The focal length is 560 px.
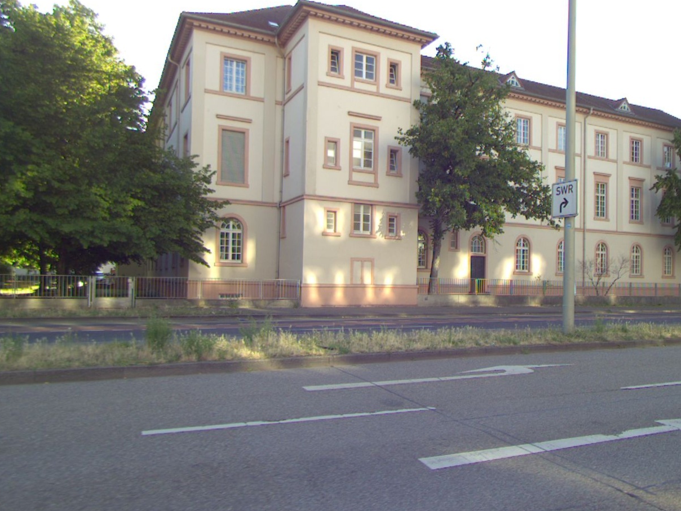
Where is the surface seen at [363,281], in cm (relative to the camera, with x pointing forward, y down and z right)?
(2581, 118, 111)

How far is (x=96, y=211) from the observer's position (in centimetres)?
2063

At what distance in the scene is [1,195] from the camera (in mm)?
19396

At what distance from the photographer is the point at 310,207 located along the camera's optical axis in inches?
981

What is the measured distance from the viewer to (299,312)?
70.4 feet

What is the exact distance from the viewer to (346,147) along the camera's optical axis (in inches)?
1014

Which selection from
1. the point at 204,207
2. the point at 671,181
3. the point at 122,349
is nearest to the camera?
the point at 122,349

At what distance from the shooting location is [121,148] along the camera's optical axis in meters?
22.6

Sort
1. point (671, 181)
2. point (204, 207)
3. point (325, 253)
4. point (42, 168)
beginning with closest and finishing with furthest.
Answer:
point (42, 168), point (325, 253), point (204, 207), point (671, 181)

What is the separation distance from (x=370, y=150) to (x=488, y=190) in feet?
19.5

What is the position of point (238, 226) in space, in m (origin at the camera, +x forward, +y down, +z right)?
(27.62, -1.34, -4.95)

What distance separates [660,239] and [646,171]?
16.7 ft

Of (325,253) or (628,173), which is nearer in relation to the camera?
(325,253)

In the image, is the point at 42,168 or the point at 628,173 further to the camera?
the point at 628,173

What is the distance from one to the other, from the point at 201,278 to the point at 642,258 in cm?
3144

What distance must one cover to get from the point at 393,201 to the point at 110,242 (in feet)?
42.0

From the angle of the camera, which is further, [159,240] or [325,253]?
[325,253]

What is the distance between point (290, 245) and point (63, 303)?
9.42m

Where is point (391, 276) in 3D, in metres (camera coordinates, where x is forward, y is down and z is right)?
(26.47, 0.94, 2.48)

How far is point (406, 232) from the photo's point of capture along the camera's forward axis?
88.0 feet

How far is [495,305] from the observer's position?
26484 mm

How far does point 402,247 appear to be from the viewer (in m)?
26.8

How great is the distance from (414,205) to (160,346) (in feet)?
65.6
